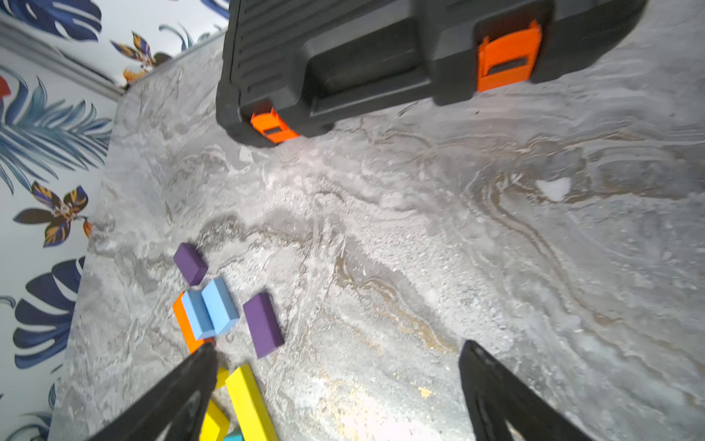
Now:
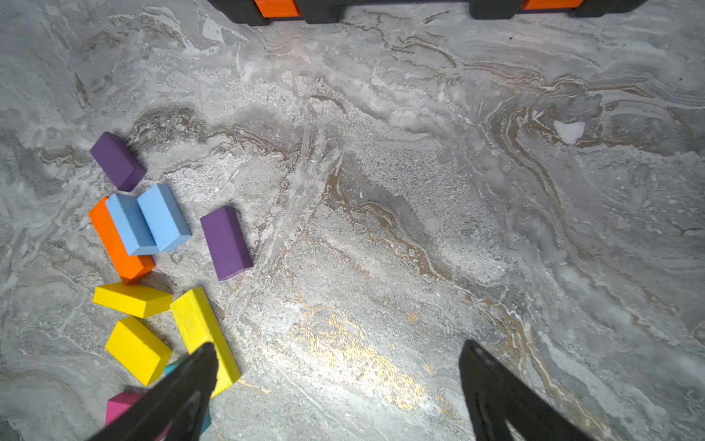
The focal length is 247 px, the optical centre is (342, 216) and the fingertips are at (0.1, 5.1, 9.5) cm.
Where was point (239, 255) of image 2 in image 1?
[272, 335]
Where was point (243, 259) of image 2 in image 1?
[275, 338]
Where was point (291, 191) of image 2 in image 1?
[308, 274]
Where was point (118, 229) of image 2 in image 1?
[189, 318]
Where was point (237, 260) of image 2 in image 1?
[270, 338]
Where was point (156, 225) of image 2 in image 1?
[214, 312]
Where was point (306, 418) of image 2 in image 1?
out of view
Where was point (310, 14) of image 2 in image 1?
[307, 133]
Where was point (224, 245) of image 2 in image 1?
[261, 326]
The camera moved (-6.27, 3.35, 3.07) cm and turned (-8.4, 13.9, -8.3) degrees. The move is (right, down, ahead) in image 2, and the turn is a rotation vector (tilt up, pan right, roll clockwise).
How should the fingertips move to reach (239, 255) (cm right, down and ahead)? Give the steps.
In image 1: (272, 335)
Lens distortion: small
Corrected for the turn = (272, 335) rotated by (8.4, -13.9, 8.3) degrees = (192, 287)
Shift in x = 192 − 239 = -47 px
Pixels from centre = 192 − 342 = -150 px
Depth = (focal length × move right − pixels from centre × move ahead) ÷ shift = (247 × (-6.27) − (-150) × 3.07) ÷ (-47) = (-1548.69 − (-460.5)) ÷ (-47) = -1088.19 ÷ (-47) = 23.2 cm
Right of the camera ≈ -9.6 cm
Down from the camera ≈ 3.5 cm
From the fingertips = (right, down, depth) − fingertips = (-9.6, 3.5, 23.2) − (0.1, 5.1, 9.5) = (-9.7, -1.6, 13.7) cm
Between the fingers? no
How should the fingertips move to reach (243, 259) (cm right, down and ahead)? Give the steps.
In image 1: (275, 338)
Lens distortion: small
Corrected for the turn = (275, 338) rotated by (8.4, -13.9, 8.3) degrees = (195, 290)
Shift in x = 195 − 243 = -48 px
Pixels from centre = 195 − 342 = -147 px
Depth = (focal length × move right − pixels from centre × move ahead) ÷ shift = (247 × (-6.27) − (-147) × 3.07) ÷ (-48) = (-1548.69 − (-451.29)) ÷ (-48) = -1097.4 ÷ (-48) = 22.9 cm
Right of the camera ≈ -9.1 cm
Down from the camera ≈ 3.8 cm
From the fingertips = (right, down, depth) − fingertips = (-9.1, 3.8, 22.9) − (0.1, 5.1, 9.5) = (-9.2, -1.3, 13.4) cm
Between the fingers? no
